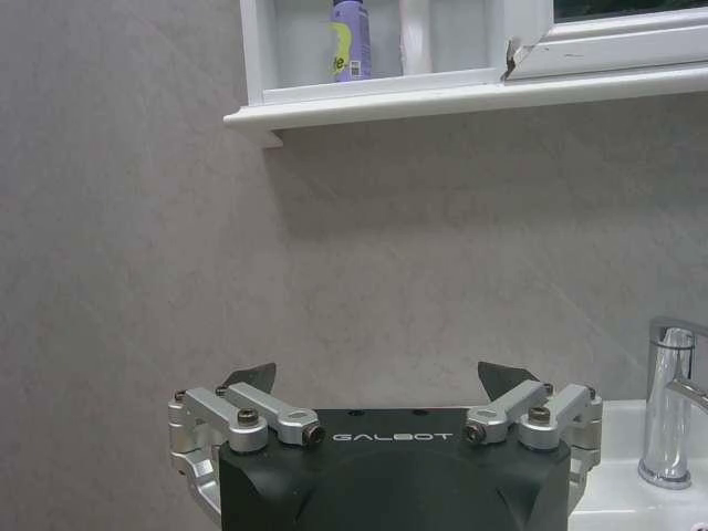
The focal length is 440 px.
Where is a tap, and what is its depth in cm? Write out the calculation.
Position in the image: (672, 389)
Edges: (669, 488), (682, 321)
Span in the image = √((682 - 669)² + (488 - 321)²) = 168 px
Real span ≈ 19.5 cm
Depth = focal length × real span / span in the image = 440 × 19.5 / 168 = 51.1 cm
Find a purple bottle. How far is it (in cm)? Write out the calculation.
Position in the image: (350, 16)
Edges: (337, 41), (370, 40)
Span in the image = √((370 - 337)² + (41 - 40)²) = 33 px
Real span ≈ 3.9 cm
Depth = focal length × real span / span in the image = 440 × 3.9 / 33 = 52.0 cm
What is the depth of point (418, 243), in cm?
57.7
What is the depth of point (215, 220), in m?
0.601
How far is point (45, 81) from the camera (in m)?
0.609
